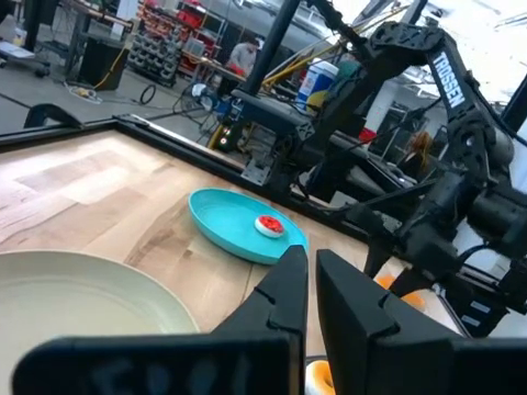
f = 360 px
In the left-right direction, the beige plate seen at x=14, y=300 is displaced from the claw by 19.3 cm left.
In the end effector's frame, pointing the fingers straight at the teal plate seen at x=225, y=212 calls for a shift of 9.3 cm left and 13.3 cm down.
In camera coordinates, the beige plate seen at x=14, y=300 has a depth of 23.9 cm.
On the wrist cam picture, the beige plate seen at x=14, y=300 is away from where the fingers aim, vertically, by 8.9 cm down.
